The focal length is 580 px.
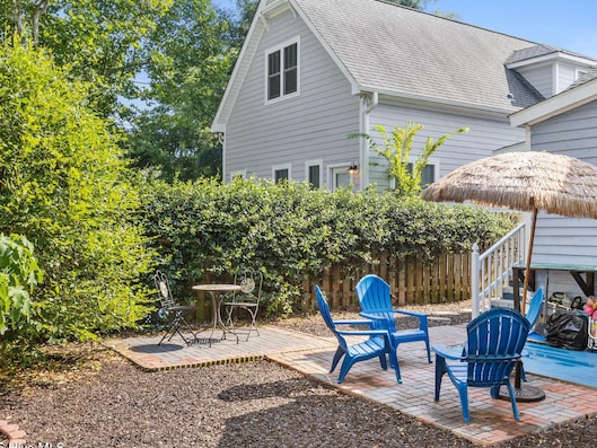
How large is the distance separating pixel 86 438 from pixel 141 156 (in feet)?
74.9

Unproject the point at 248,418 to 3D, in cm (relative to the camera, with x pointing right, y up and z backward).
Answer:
(-40, -156, -462)

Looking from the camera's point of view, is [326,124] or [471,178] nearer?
[471,178]

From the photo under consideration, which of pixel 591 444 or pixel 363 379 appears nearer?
pixel 591 444

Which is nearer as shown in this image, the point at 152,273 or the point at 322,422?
the point at 322,422

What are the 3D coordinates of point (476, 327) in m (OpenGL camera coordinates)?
(1.36, -0.79, -4.32)

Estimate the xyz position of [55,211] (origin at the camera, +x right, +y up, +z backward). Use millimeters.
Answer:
(-2376, 121, -5761)

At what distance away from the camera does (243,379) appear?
5.79m

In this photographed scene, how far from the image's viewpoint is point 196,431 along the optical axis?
4315 millimetres

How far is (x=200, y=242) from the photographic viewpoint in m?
8.50

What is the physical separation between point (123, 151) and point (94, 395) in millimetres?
2728

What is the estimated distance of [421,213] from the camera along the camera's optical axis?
10.9m

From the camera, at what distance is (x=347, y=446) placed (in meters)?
4.00

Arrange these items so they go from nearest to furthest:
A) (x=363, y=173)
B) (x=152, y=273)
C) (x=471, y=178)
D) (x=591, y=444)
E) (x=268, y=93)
(x=591, y=444), (x=471, y=178), (x=152, y=273), (x=363, y=173), (x=268, y=93)

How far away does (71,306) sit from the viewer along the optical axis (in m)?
5.87

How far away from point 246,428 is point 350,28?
11.8m

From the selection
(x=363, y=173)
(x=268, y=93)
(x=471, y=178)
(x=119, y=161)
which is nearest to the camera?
(x=471, y=178)

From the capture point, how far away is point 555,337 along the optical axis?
727 centimetres

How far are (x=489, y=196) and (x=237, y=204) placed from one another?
471cm

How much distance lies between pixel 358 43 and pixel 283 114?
268cm

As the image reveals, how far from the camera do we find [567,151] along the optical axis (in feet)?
27.6

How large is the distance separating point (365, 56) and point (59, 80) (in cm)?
843

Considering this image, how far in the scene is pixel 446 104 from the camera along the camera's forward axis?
1325 cm
